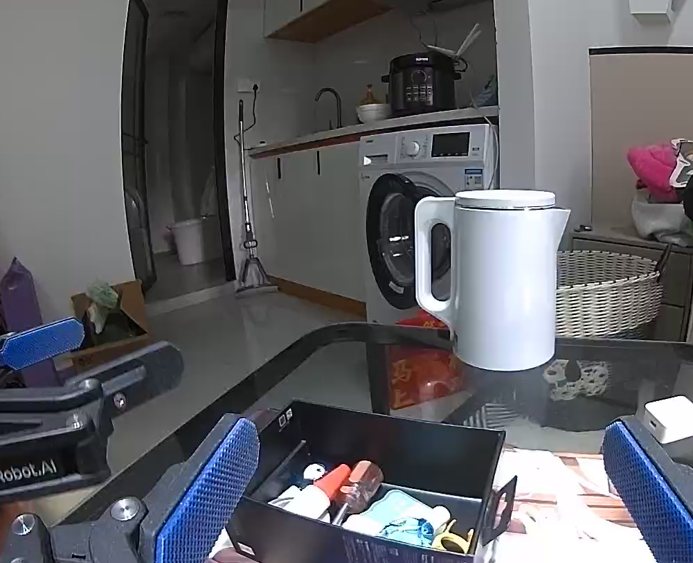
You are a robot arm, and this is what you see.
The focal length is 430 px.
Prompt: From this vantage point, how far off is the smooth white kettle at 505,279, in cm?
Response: About 48.9 cm.

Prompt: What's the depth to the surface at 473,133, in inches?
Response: About 49.3 in.

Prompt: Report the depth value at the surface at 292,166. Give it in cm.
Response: About 226.9 cm.

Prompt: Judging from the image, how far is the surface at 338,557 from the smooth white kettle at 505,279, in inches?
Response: About 15.0 in.

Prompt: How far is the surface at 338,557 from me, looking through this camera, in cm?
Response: About 21.1 cm.

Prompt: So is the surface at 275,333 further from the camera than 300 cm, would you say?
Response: No.

